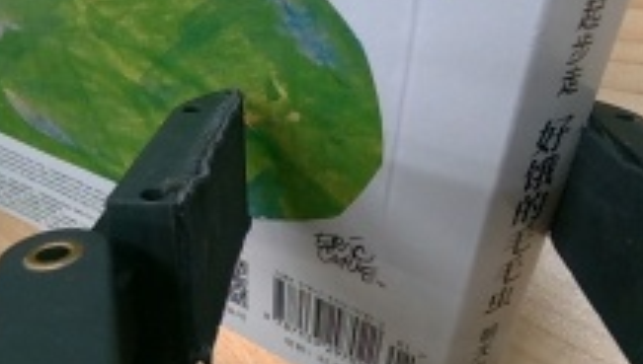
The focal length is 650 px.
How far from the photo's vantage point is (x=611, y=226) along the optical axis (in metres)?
0.079

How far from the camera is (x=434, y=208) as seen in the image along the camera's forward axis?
0.276 feet

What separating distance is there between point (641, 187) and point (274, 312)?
0.233 ft

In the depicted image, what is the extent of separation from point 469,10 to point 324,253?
0.047 metres

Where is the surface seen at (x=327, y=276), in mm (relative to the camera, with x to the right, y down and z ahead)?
(1, 15, 103)

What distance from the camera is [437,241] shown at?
8.7cm

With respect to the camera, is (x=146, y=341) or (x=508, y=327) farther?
(x=508, y=327)

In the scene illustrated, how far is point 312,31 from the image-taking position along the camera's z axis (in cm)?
7.9

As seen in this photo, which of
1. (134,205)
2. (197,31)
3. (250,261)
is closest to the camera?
(134,205)

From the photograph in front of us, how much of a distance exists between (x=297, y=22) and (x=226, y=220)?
0.088 feet

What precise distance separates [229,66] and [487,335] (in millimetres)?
56

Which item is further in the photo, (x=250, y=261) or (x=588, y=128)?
(x=250, y=261)

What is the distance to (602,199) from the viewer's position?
8.0 centimetres

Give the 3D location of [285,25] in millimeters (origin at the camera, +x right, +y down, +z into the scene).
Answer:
(-4, -20, 81)

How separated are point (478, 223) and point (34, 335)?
0.052m

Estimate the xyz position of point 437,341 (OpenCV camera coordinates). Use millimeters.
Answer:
(17, 24, 97)

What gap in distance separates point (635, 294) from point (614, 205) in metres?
0.011

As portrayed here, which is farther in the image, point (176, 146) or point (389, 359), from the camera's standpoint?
point (389, 359)

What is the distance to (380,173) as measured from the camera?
86 millimetres

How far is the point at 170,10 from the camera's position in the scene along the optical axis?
0.090 m

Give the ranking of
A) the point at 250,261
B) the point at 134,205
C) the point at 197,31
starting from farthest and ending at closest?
the point at 250,261
the point at 197,31
the point at 134,205

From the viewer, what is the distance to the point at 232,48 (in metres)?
0.088

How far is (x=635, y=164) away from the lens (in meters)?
0.075
